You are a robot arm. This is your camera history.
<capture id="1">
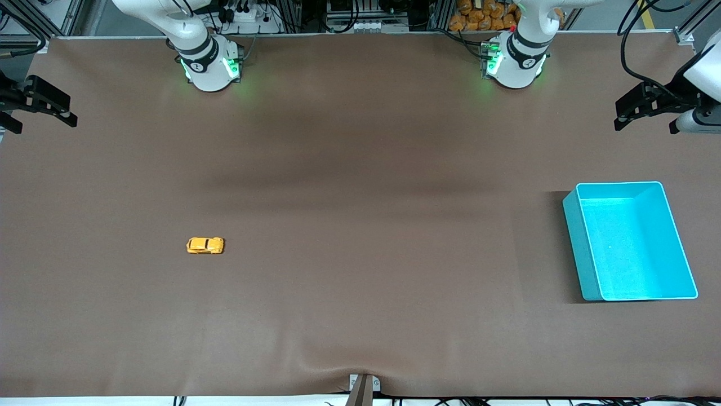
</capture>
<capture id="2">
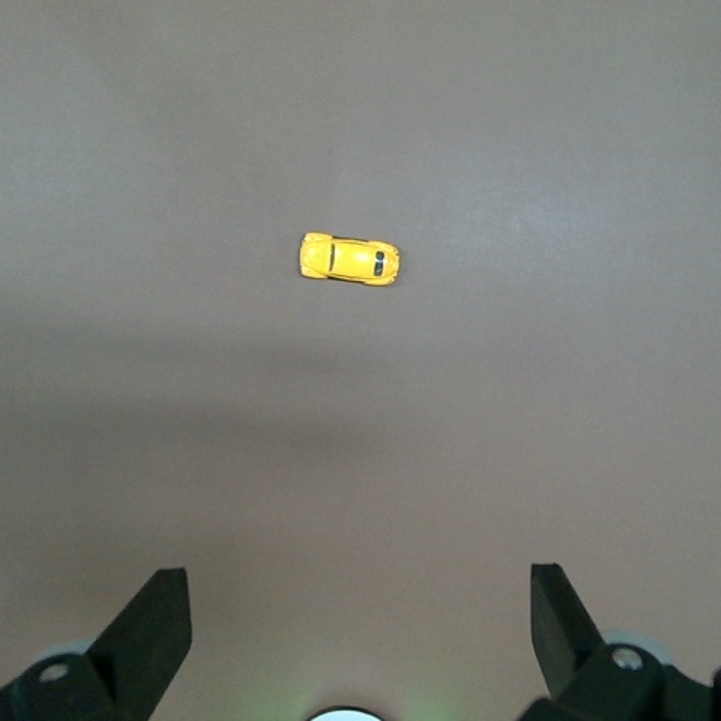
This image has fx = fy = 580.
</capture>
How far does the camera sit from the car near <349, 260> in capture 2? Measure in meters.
0.597
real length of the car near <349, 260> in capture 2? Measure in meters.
0.106
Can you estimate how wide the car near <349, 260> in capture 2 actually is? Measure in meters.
0.041
